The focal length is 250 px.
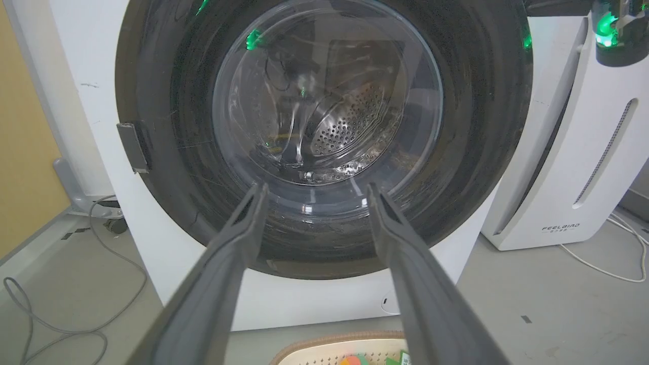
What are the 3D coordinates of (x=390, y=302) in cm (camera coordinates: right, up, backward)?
(15.4, -28.1, -53.8)

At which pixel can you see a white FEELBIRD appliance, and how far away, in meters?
[583, 152], 0.594 meters

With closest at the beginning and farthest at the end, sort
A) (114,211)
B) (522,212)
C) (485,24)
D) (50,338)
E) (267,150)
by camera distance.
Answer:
(485,24) → (267,150) → (50,338) → (522,212) → (114,211)

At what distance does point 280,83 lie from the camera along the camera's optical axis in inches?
13.48

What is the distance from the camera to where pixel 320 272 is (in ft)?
1.338

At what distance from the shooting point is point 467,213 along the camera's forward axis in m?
0.370

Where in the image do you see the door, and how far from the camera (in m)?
[317, 189], 0.418 m

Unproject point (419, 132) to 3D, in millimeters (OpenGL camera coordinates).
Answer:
(150, 65, -376)

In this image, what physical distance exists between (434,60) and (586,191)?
740mm

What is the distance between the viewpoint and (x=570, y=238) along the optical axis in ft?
2.565

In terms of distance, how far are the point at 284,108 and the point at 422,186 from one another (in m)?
0.242

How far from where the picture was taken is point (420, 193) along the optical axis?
0.385m

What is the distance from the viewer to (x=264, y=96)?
1.138ft

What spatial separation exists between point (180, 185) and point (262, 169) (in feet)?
0.382

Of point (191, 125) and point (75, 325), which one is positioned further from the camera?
point (75, 325)

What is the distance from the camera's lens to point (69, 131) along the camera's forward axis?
2.576ft

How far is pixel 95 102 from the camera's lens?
0.953ft

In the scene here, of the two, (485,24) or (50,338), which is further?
(50,338)

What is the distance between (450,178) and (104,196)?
1.150m
